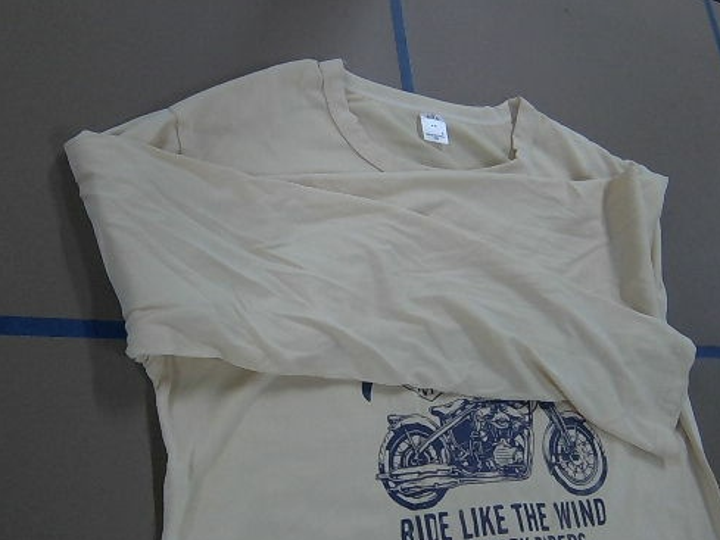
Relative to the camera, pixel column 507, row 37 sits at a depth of 597 mm.
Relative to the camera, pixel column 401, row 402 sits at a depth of 418 mm.
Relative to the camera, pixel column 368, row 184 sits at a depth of 466 mm.
